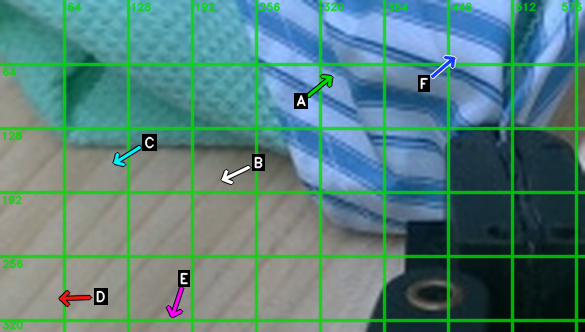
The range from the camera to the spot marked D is 142 mm.
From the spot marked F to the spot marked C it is 83 mm.
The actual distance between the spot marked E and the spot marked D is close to 23 mm.
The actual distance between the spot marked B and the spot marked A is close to 42 mm.
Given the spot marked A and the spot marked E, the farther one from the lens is the spot marked E.
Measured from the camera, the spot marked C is 152 mm away.
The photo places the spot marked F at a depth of 94 mm.
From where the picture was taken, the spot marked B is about 142 mm away.
